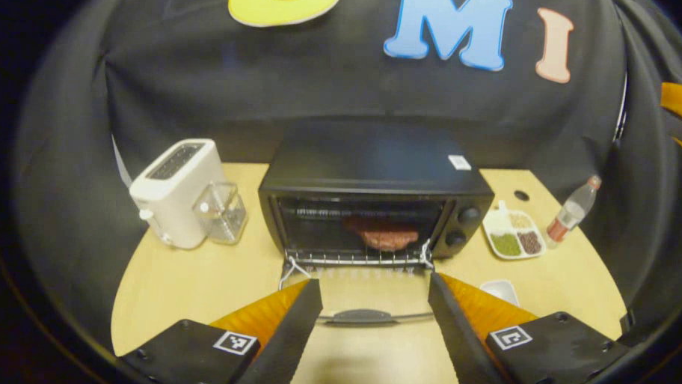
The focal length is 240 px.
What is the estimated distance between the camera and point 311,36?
450mm

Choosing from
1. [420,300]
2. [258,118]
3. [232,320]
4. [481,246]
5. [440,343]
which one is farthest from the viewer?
[258,118]

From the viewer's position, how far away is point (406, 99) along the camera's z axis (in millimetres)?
555

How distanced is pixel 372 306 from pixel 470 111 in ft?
1.976

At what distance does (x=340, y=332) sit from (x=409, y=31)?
714 mm

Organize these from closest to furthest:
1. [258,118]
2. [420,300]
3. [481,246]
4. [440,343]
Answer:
[440,343], [420,300], [481,246], [258,118]

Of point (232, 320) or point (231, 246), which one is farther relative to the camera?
point (231, 246)

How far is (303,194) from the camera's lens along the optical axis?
312 millimetres

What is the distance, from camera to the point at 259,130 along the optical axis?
62.2 centimetres

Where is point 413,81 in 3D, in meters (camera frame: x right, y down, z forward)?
(0.179, -0.316, 0.522)

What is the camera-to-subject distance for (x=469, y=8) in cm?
36.8

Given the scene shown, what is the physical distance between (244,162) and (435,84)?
61.1 centimetres

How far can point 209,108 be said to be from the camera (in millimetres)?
567

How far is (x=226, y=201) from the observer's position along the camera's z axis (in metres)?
0.426

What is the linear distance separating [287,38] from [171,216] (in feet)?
1.667

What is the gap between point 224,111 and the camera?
574 millimetres

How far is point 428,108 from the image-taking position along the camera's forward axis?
56.9cm

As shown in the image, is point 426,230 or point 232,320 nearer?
point 232,320

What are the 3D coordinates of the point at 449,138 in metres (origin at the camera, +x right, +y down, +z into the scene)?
(0.225, -0.125, 0.448)

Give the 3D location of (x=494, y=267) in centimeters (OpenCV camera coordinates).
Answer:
(29.8, 18.0, 38.4)

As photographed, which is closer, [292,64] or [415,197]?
[415,197]

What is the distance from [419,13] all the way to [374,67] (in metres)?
0.207

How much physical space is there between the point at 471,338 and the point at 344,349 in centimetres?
29.9
